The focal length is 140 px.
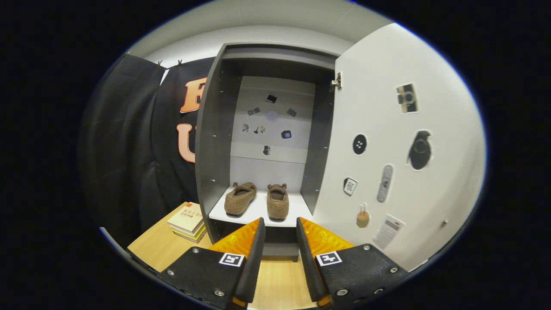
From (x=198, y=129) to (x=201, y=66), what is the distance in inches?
31.19

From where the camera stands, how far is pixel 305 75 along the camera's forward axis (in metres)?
0.443

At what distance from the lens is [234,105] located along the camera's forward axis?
0.521 meters

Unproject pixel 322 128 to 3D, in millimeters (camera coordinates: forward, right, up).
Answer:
(438, 143, 123)

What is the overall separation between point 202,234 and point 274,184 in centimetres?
47.4

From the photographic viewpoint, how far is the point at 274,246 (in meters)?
0.448

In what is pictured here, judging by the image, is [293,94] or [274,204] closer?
[274,204]

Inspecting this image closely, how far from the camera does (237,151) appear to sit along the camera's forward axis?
57.9 centimetres

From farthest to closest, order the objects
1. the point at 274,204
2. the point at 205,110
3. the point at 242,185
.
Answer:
the point at 242,185 → the point at 274,204 → the point at 205,110

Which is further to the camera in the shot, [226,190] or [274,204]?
[226,190]

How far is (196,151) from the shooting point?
30.3cm

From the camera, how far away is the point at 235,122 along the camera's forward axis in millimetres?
559

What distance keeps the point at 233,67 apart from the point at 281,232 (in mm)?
784

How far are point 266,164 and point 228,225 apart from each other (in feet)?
1.171

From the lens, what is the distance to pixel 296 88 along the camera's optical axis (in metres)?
0.543

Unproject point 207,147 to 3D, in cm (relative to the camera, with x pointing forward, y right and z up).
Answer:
(34.7, -19.4, 4.0)

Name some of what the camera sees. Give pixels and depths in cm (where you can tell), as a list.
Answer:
- white cabinet door [400, 181]
- dark grey shoe cabinet [215, 142]: 39.9 cm
- wooden floor [280, 280]
- white shelf [258, 210]: 43.2 cm

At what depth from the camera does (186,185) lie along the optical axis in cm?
78.8
